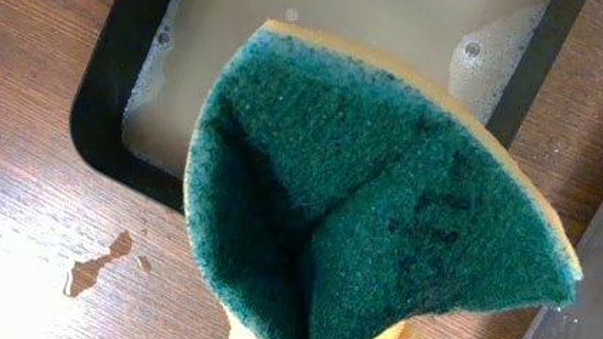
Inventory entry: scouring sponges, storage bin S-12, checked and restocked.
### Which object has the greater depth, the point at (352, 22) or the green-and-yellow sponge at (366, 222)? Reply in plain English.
The point at (352, 22) is deeper.

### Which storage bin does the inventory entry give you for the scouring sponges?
The scouring sponges are listed in storage bin S-12.

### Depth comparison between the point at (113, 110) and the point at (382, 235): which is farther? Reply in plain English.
My answer is the point at (113, 110).

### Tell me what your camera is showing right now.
A folded sponge with a dark green scouring side and a yellow edge is in front of a black tray of cloudy, bubbly liquid on a wooden surface, with a small wet spill to the left.

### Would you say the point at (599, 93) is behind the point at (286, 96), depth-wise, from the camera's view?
yes

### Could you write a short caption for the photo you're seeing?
A green-and-yellow sponge is held above a black tray of cloudy, soapy water.

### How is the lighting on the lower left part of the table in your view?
Bright, with strong glare.

